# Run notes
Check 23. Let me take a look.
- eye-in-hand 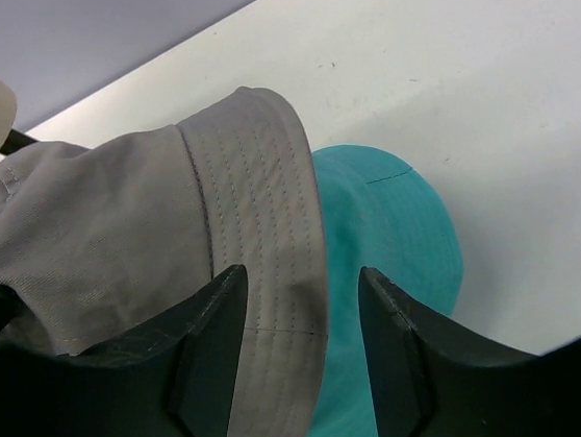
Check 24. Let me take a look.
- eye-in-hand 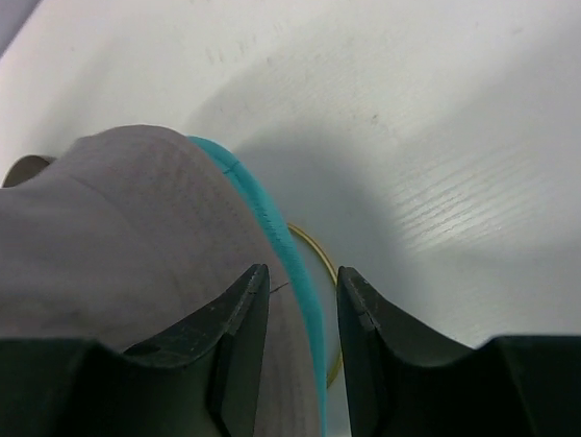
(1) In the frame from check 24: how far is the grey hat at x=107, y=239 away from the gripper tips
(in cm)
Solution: ~7.9 centimetres.
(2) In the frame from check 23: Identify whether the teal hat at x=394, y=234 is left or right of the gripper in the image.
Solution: Right.
